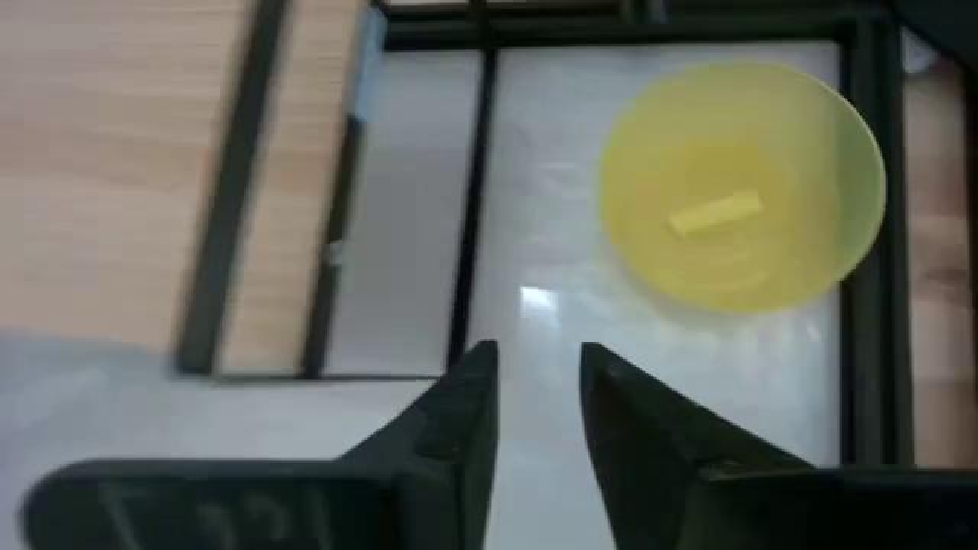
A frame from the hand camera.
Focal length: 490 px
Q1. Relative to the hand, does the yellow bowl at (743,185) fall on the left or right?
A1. right

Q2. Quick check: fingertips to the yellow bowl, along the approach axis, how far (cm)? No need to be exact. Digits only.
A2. 17

